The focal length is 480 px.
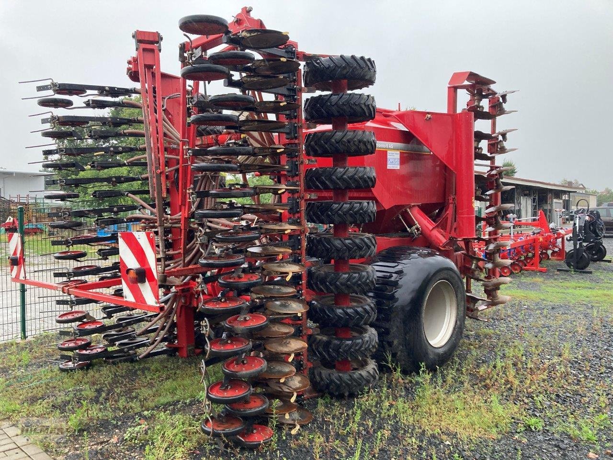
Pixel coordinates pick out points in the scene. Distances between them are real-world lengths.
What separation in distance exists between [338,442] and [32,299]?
791 cm

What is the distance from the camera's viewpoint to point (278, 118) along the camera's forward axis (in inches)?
172

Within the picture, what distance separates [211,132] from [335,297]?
2.47 meters

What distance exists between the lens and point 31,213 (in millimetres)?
6672

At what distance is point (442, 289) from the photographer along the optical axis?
5.07m

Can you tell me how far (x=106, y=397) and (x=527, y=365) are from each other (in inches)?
160

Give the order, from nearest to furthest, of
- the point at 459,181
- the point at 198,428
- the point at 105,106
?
the point at 198,428
the point at 105,106
the point at 459,181

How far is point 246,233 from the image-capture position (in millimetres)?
3648

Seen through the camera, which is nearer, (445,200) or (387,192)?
(387,192)

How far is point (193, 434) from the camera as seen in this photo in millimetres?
3365

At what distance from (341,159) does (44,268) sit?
10.8 meters

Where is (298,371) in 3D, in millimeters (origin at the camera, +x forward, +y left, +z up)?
(3949, 65, -1155)

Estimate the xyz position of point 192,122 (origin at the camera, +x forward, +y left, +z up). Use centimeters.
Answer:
(366, 86, 82)

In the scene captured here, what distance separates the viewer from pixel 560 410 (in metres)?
3.93

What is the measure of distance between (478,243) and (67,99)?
798 cm

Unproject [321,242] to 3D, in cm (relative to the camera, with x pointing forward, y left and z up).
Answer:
(388, -12, -10)

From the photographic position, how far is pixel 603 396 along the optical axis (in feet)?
13.7

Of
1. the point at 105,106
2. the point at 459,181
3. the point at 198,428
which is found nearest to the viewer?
the point at 198,428

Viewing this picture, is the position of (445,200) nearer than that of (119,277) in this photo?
No

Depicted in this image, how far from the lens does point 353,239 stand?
12.7ft

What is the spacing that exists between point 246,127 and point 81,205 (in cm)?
413

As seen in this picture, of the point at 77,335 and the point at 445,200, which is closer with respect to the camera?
the point at 77,335

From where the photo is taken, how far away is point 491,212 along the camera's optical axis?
6352 mm
